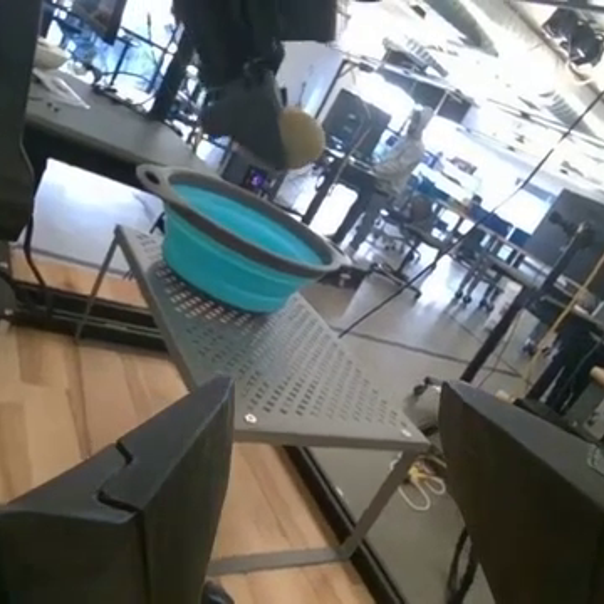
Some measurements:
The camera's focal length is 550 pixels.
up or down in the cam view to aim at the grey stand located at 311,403 down
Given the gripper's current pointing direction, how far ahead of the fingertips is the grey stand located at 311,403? about 29.4 centimeters
